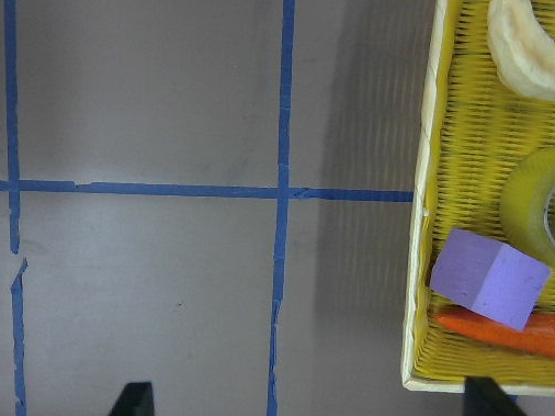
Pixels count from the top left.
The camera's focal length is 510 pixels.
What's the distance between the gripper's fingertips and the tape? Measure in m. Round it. 0.36 m
